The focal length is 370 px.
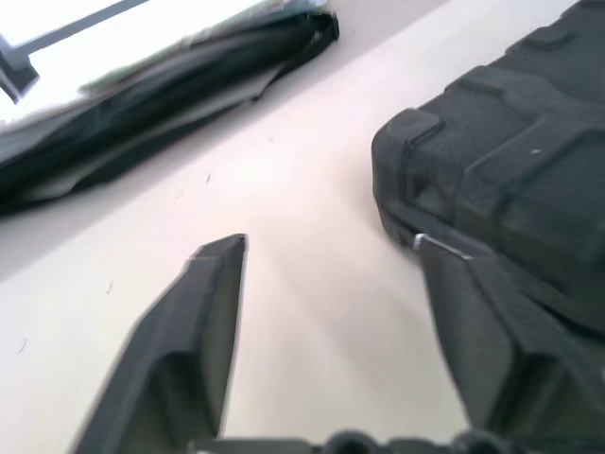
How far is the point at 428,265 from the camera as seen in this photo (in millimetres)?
104

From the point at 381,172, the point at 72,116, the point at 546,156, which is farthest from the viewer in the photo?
the point at 72,116

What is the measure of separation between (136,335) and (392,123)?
139mm

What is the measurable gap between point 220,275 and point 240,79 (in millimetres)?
282

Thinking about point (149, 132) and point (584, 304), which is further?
point (149, 132)

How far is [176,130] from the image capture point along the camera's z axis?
1.015 feet

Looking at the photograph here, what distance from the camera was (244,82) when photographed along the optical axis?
12.74 inches

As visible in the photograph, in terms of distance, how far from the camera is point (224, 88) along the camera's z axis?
0.318 m

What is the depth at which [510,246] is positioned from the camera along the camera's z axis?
0.408 ft

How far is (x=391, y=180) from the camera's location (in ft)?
0.531

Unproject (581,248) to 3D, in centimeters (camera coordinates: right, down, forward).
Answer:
(8.0, 0.6, 10.7)

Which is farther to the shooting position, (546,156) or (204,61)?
(204,61)

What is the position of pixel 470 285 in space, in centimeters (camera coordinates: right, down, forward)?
(3.3, 1.1, 7.3)

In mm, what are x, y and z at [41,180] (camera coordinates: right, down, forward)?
(-196, -36, 279)

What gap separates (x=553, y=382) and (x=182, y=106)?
0.304m

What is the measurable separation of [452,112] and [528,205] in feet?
0.198

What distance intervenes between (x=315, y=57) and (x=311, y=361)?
0.299 metres

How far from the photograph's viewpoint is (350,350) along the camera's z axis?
0.446ft

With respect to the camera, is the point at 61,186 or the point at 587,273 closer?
the point at 587,273

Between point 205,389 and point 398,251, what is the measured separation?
12.1 cm

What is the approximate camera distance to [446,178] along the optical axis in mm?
141

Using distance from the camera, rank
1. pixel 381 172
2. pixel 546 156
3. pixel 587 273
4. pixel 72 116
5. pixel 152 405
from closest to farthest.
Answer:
1. pixel 152 405
2. pixel 587 273
3. pixel 546 156
4. pixel 381 172
5. pixel 72 116

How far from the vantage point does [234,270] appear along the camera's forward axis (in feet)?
0.300
